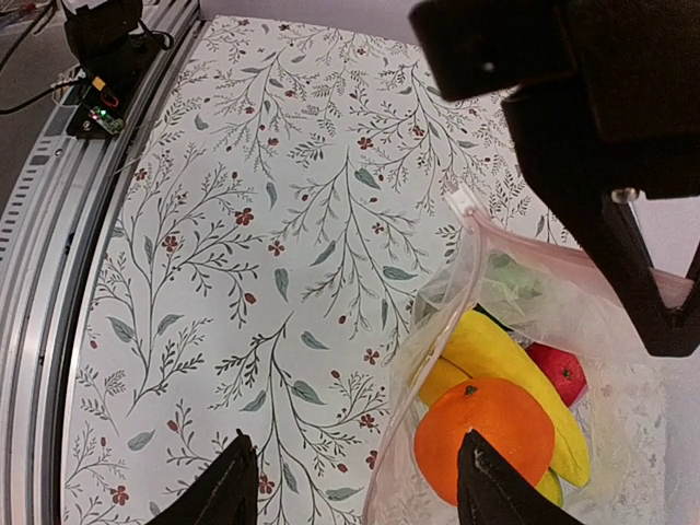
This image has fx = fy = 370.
Question: By how much, and which way, is the red apple off to the side of the gripper? A rough figure will do. Say it as you would aloud.
Answer: Eighteen centimetres right

Question: Should you shift left or right to be lined up with the orange?
Answer: Right

Question: With 7 centimetres more along my pointing direction, would I still be short of the red apple? Yes or no?
Answer: Yes

